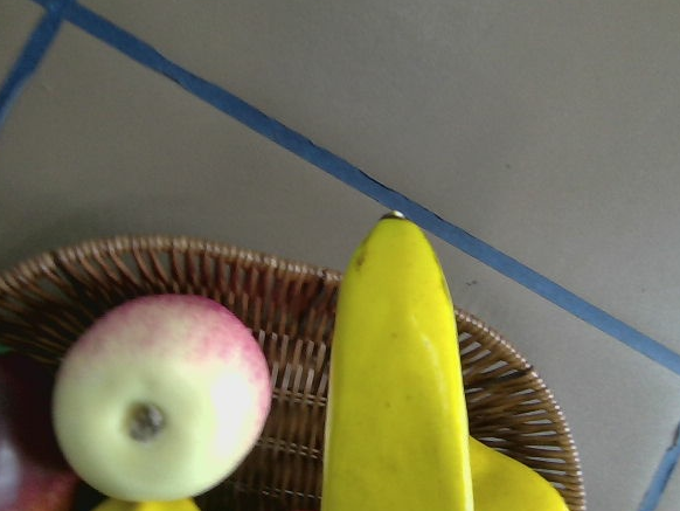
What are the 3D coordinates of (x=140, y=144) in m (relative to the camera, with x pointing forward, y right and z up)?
(0.263, -0.096, 0.054)

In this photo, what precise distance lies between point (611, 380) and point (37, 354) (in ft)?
0.975

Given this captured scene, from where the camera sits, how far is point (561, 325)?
0.301 m

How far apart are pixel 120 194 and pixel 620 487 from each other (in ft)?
1.044

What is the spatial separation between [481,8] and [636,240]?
155 mm

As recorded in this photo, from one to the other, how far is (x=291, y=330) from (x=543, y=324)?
0.468 feet

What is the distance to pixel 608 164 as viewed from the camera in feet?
0.994

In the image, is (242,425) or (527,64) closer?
(242,425)

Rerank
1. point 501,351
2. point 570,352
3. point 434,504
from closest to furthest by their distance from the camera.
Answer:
1. point 434,504
2. point 501,351
3. point 570,352

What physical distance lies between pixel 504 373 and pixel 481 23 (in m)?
0.182

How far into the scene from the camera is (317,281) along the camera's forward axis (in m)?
0.234

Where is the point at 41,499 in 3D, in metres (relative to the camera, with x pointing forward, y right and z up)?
(0.201, -0.112, -0.092)

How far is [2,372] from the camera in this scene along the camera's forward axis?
204mm

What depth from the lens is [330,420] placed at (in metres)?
0.134

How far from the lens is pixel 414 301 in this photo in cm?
13.9

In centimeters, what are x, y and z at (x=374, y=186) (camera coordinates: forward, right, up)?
(28.2, 1.8, 3.6)

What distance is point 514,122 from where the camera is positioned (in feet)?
0.963

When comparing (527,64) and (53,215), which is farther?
(527,64)

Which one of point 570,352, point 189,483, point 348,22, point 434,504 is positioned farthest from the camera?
point 570,352

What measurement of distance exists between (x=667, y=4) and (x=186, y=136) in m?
0.277

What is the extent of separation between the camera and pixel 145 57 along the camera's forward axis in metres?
0.261

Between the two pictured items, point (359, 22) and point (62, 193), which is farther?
point (359, 22)

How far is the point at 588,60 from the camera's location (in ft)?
0.982
